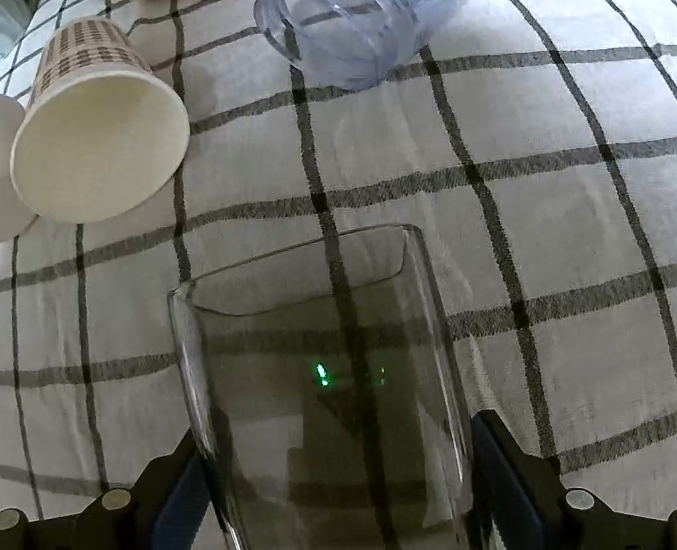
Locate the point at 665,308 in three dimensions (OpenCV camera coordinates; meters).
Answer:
(0.120, 0.009, 0.116)

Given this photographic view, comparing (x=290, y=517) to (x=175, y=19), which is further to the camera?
(x=175, y=19)

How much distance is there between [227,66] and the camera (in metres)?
0.179

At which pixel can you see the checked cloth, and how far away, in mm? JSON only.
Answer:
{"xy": [608, 223], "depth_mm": 128}

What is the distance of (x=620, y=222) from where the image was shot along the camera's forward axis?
0.417 ft

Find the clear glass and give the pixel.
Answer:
[331, 423]

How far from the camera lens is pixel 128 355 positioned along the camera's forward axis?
0.153 meters

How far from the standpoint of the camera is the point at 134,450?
14.3cm

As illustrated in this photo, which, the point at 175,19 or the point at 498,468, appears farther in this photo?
the point at 175,19

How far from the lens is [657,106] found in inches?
5.28

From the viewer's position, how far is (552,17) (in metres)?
0.154

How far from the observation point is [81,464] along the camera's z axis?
0.146 m

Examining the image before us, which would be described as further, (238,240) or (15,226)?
(15,226)

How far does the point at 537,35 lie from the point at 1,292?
31.4 cm

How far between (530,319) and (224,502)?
10.8 cm

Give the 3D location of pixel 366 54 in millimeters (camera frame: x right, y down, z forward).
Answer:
(10, -84, 140)

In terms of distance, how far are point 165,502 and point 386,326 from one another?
0.061m

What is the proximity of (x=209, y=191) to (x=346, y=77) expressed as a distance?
0.240ft

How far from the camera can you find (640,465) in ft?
0.343
